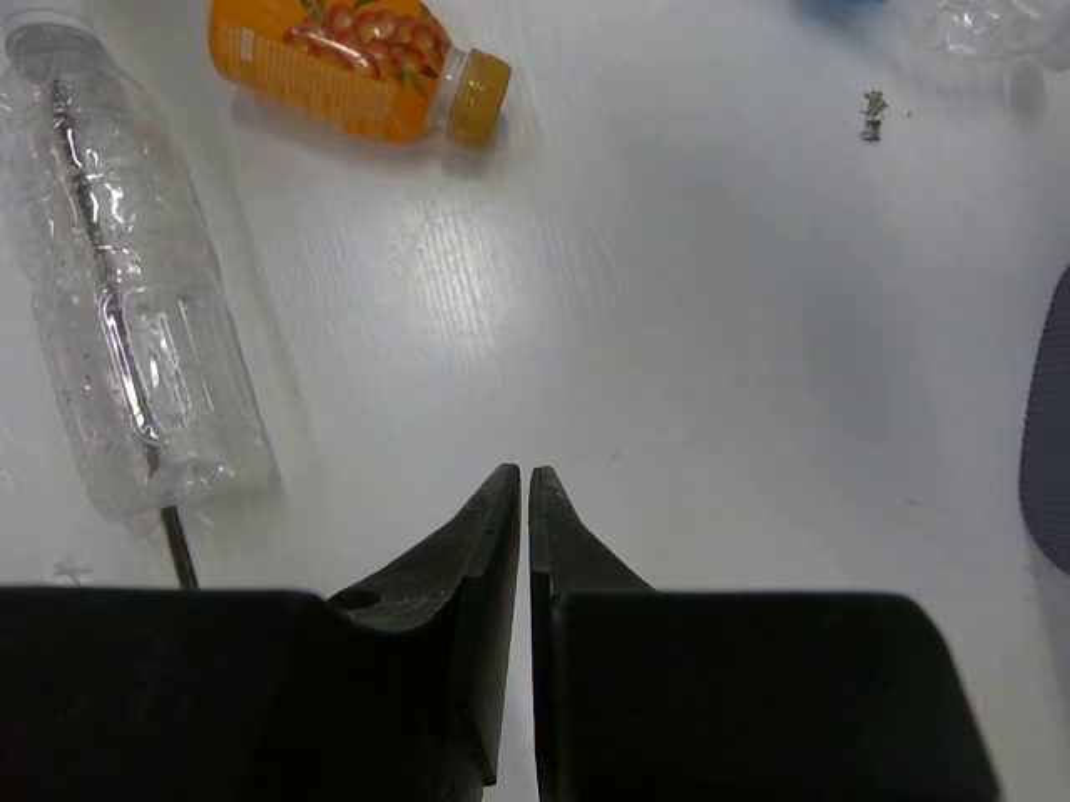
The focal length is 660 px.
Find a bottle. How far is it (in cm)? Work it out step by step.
Position in the image: (373, 67)
Opposite edges: (212, 55), (509, 80)
Apparent size = √((509 - 212)² + (80 - 55)²) = 298 px
Actual size ≈ 11.9 cm
Distance = focal length × actual size / apparent size = 660 × 11.9 / 298 = 26.4 cm
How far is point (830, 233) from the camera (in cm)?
33.9
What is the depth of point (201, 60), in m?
0.295
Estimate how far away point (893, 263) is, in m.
0.344
